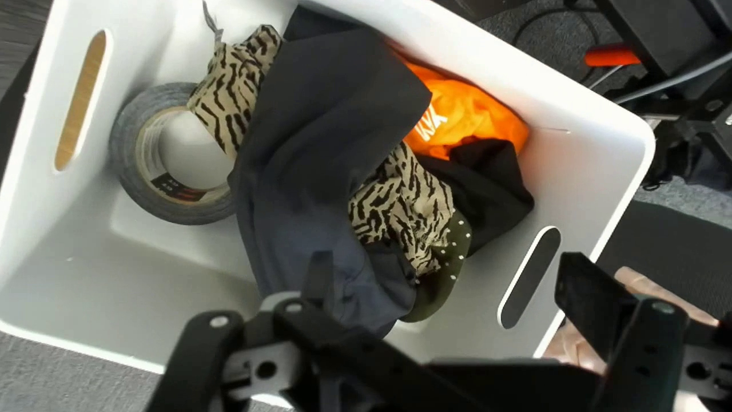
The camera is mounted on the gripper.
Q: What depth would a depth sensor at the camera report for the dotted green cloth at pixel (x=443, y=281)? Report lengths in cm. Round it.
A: 37 centimetres.
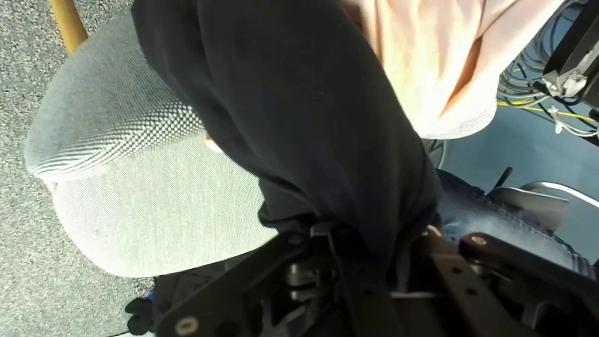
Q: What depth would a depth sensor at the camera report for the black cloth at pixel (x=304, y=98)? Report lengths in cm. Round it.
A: 13 centimetres.
